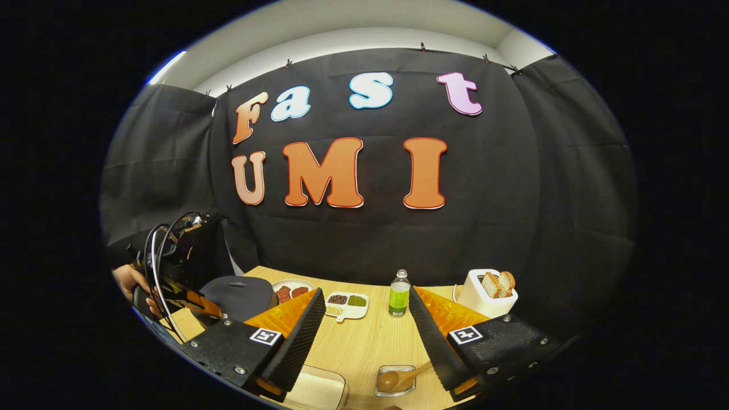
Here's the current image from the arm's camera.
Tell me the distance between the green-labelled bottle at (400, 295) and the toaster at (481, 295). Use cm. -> Looks like 23.9 cm.
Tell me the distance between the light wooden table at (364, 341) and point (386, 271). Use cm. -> Looks like 39.0 cm.
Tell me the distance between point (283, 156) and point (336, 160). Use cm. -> Looks like 26.9 cm.
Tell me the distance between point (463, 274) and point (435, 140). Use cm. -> Looks like 66.3 cm.
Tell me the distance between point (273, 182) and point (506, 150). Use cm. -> Looks like 107.0 cm.
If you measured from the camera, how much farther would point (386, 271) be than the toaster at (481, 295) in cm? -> Looks like 38.5 cm.
